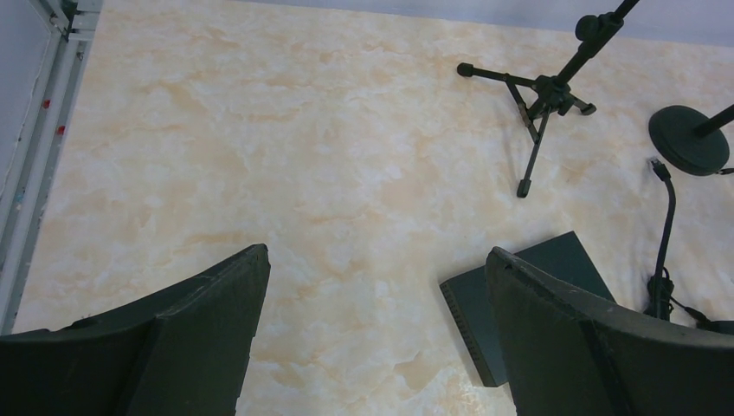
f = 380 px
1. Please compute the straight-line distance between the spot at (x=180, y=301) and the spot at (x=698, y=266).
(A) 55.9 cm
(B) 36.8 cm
A
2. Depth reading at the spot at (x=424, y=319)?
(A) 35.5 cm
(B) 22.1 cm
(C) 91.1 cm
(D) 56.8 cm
A
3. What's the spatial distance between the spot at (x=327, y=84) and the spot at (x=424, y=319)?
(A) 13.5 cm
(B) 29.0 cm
B
